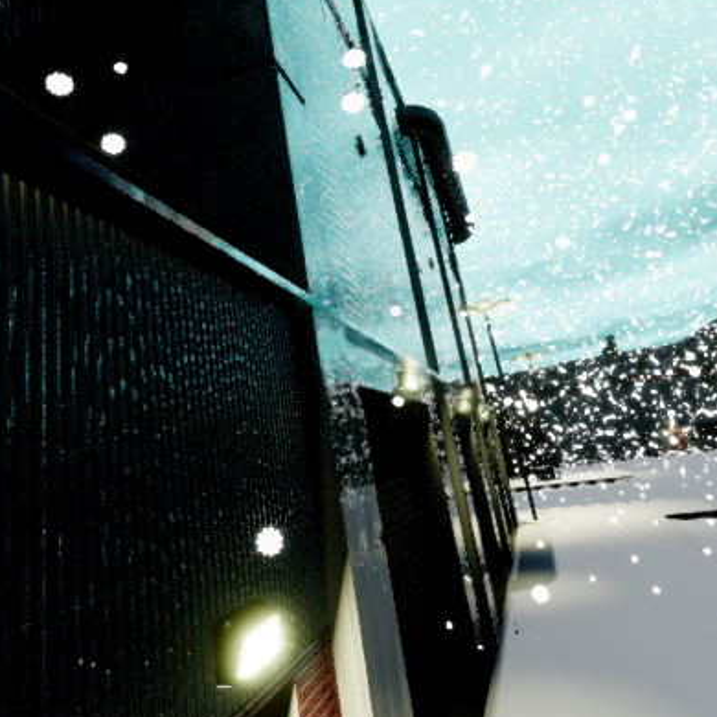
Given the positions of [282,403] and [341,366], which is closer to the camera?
[282,403]

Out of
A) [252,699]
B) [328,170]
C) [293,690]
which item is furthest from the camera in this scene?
[328,170]

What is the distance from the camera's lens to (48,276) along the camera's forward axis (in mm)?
2275

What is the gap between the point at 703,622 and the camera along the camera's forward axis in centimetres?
1251

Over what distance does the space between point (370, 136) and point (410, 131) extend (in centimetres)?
726

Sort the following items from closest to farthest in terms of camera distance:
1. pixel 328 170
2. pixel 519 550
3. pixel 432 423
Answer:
pixel 328 170 < pixel 432 423 < pixel 519 550

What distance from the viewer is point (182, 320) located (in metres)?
3.29

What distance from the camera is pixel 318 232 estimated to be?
5726 millimetres

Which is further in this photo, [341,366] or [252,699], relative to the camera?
[341,366]

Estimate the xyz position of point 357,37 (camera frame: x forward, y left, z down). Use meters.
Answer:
(13.54, 0.00, -7.84)

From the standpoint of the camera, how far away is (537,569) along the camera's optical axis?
18.6 m

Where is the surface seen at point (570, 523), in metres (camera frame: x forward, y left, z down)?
(26.70, -8.39, 6.43)

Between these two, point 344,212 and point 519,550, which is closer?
point 344,212

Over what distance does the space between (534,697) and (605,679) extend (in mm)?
1250

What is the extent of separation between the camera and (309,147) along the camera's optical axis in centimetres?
604

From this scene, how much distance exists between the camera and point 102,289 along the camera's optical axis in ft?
8.56

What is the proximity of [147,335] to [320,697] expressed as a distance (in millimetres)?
2821

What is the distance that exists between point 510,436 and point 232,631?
59.5 meters

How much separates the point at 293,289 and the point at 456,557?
812 centimetres

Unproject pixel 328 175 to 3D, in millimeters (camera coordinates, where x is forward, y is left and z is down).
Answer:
(7547, 407, -2433)

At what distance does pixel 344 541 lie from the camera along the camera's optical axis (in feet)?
15.6

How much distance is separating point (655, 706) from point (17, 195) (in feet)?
33.2

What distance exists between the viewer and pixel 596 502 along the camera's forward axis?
34963 mm
